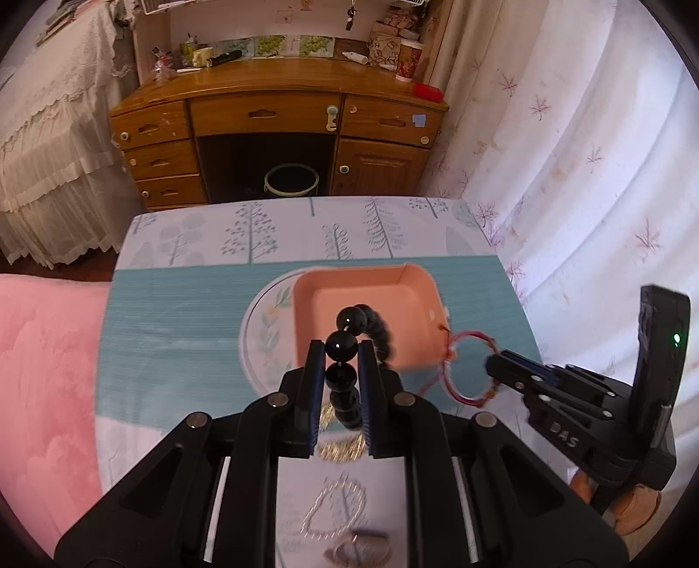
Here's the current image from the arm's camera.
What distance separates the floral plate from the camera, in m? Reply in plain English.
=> Its depth is about 0.320 m.
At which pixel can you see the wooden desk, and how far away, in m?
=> (280, 131), 0.781 m
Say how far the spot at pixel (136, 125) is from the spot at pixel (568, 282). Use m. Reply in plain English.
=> About 1.283 m apart.
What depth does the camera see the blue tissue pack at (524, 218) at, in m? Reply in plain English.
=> The camera can't see the blue tissue pack from here.
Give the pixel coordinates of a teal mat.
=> (175, 323)
